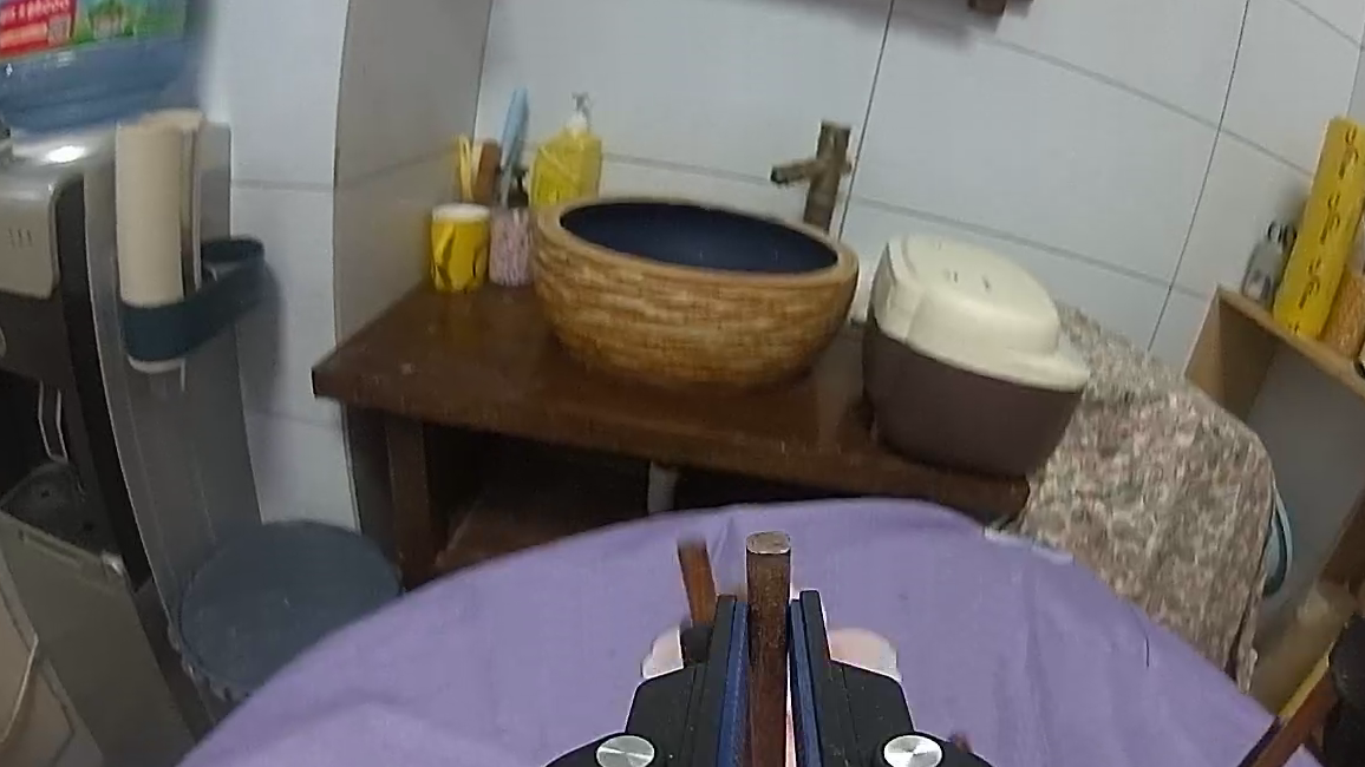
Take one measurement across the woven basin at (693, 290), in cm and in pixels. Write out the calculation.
True size ~ 34.6 cm
Opposite edges: (531, 284), (850, 305)
Size in the image = sqrt((850 - 531)**2 + (305 - 284)**2) = 320 px
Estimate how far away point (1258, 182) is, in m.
1.007
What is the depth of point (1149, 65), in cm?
93.1
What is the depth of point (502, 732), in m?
0.351
